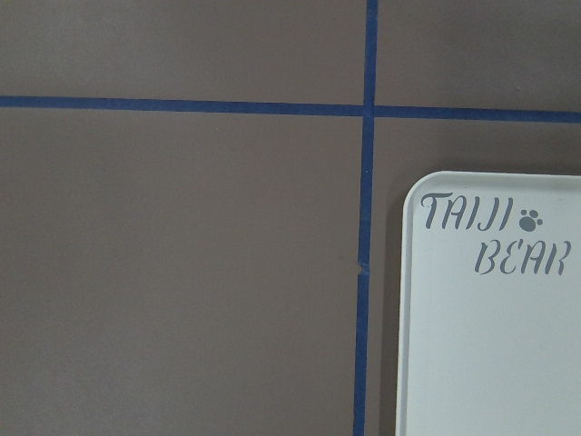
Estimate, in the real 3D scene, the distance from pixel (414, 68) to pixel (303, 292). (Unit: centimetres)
~21.5 centimetres
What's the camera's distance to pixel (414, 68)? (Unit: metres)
The depth is 0.362 metres.
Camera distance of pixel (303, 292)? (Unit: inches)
14.4 inches or so.
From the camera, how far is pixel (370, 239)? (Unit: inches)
About 14.3 inches.
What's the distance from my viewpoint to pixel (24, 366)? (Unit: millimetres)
Approximately 370 millimetres.
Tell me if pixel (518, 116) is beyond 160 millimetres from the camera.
yes
